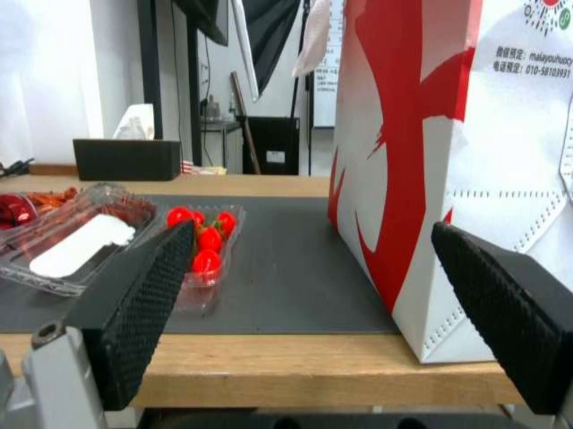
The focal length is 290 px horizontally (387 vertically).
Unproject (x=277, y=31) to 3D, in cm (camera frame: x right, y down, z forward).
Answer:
(-4.7, -63.4, 132.4)

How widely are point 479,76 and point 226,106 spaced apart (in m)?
2.736

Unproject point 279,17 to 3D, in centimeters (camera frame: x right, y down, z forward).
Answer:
(-3.9, -68.0, 131.7)

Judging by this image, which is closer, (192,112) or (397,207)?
(397,207)

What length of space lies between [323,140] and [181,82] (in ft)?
5.502

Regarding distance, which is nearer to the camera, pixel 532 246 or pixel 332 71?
pixel 532 246

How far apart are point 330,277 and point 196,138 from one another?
128.5 cm

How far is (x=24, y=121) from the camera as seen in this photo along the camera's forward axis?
77.1 cm

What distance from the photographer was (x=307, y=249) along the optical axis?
36.4 centimetres

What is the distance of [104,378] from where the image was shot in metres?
0.072

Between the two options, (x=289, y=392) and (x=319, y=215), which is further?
(x=319, y=215)

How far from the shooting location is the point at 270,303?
0.839 feet

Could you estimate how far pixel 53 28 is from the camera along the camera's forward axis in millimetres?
724

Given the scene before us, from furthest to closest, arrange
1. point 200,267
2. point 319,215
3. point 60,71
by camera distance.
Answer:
1. point 60,71
2. point 319,215
3. point 200,267

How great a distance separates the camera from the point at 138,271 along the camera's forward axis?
0.087 metres

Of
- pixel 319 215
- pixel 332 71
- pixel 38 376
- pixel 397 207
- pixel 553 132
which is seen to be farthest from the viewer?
pixel 332 71

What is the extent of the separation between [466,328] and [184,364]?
0.187 meters

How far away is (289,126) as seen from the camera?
8.969 feet

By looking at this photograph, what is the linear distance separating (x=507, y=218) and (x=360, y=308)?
0.393 feet

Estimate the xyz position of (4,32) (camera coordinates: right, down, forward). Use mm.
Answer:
(-727, -352, 734)

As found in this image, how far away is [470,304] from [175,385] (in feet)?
0.563

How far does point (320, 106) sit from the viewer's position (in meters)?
2.515

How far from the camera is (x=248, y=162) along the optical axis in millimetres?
2831
